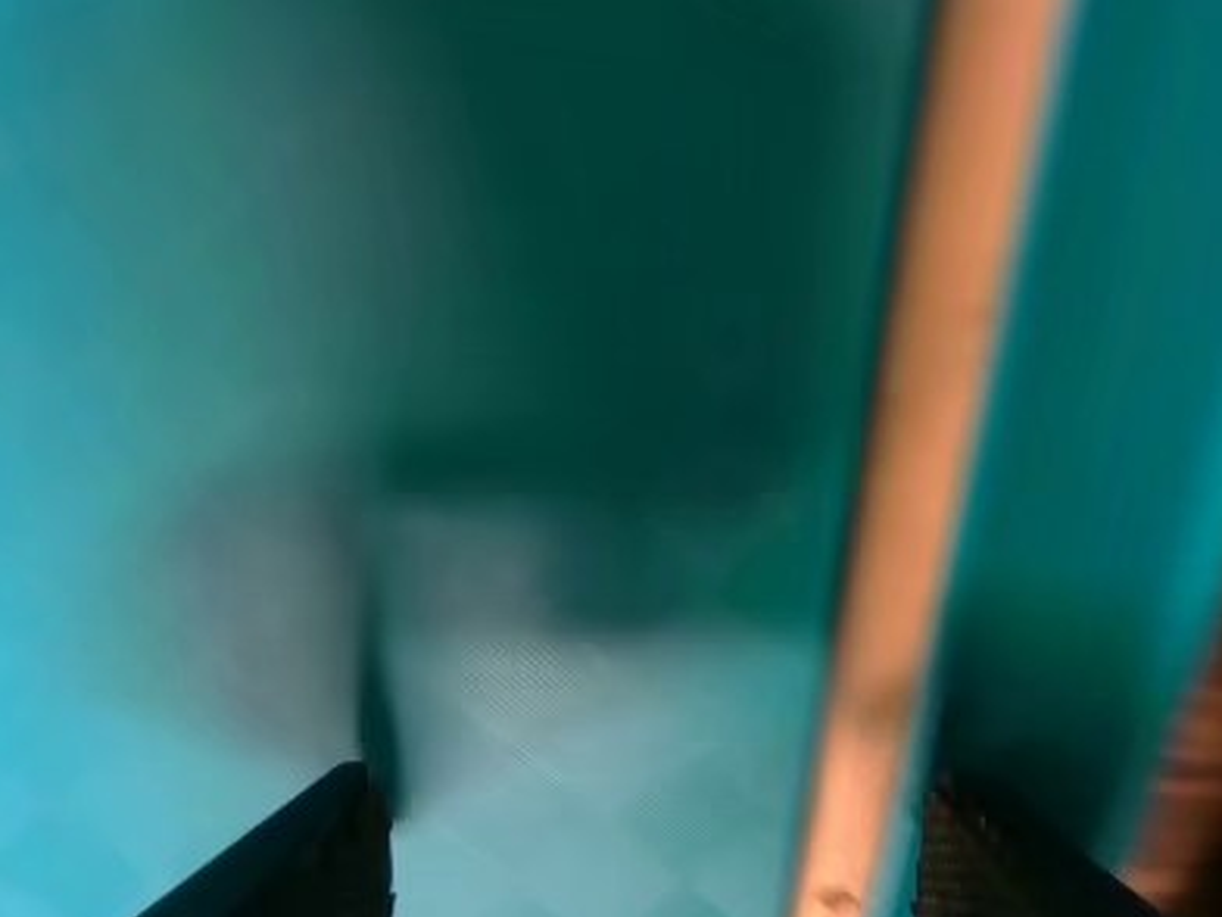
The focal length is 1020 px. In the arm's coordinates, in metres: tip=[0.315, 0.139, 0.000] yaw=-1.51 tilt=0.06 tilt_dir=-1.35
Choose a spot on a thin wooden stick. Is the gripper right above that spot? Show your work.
Thin wooden stick: pixel (967, 207)
Spot straight below the gripper: (647, 787)
Offset right in the picture ≈ 0.024 m
Offset up in the picture ≈ 0.057 m
Picture right, in the arm's axes = (cos(yaw), sin(yaw)) = (cos(-1.51), sin(-1.51)) = (0.061, -0.998)
Picture up, in the arm's axes = (-sin(yaw), cos(yaw)) = (0.998, 0.061)
Move = offset right * picture right + offset up * picture up = 0.024 * (0.061, -0.998) + 0.057 * (0.998, 0.061) = (0.058, -0.020) m
New position = tip + move = (0.315, 0.139) + (0.058, -0.020) = (0.373, 0.119) m
Distance to move = sqrt(0.058^2 + (-0.020)^2) = 0.061 m
Lined up (within 0.02 m)? 0.061 >= 0.02, so no
